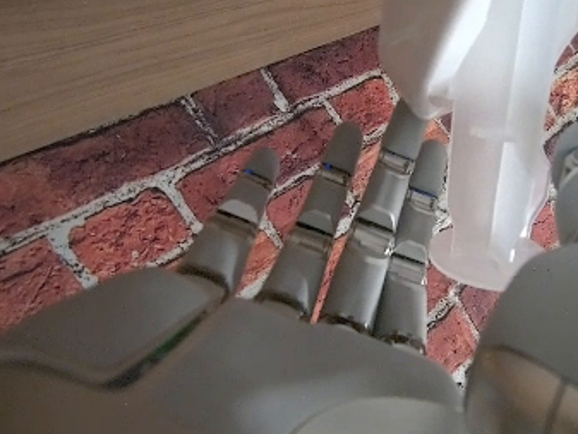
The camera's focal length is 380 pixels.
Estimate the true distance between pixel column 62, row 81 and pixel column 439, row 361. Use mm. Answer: 414 millimeters
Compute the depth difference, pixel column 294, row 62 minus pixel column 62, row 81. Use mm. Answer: 139 millimeters
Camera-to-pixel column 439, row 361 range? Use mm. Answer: 402 millimeters
